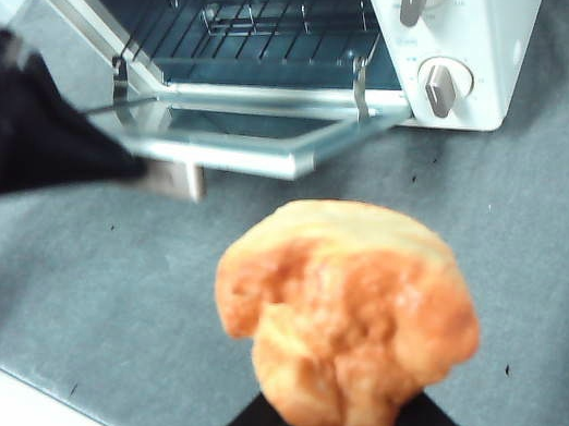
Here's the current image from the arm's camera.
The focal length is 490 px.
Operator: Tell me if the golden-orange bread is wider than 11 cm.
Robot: no
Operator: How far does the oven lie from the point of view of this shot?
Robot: 29.6 cm
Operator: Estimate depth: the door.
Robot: 27.9 cm
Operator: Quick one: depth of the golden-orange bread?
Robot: 8.1 cm
